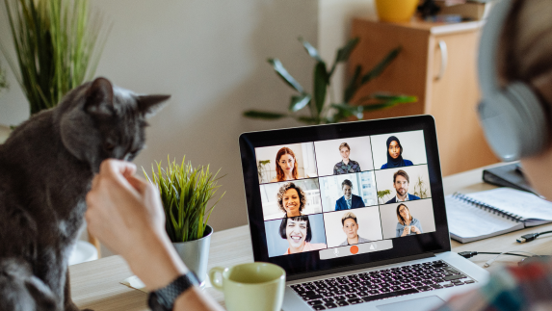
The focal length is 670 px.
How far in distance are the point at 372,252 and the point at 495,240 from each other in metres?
0.33

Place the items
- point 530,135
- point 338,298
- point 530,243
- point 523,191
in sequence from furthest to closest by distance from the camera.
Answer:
point 523,191
point 530,243
point 338,298
point 530,135

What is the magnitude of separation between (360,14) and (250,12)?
0.62m

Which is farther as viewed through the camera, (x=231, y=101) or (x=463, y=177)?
(x=231, y=101)

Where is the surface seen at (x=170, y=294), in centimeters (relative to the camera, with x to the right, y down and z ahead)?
(-12, 16, 77)

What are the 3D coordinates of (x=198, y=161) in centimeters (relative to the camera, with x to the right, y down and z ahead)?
(-34, 3, 301)

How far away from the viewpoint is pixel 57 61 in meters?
2.16

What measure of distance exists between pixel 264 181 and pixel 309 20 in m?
2.04

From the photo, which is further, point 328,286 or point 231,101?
point 231,101

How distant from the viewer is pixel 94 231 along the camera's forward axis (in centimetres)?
89

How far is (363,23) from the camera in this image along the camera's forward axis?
319 cm

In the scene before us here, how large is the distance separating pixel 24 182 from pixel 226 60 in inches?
78.7

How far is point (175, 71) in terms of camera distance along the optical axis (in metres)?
2.83

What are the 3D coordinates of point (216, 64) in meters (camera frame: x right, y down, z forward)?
(-0.26, -0.39, 2.94)

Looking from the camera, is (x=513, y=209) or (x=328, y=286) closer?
(x=328, y=286)

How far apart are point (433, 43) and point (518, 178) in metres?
1.29

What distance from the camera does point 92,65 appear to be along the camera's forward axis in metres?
2.60

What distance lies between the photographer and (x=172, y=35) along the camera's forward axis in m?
2.79

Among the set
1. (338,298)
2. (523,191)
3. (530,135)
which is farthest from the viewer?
(523,191)

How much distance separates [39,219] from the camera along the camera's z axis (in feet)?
3.34

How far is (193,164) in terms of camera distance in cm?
297

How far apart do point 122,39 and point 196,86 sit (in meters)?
0.38

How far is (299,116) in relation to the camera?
316 cm
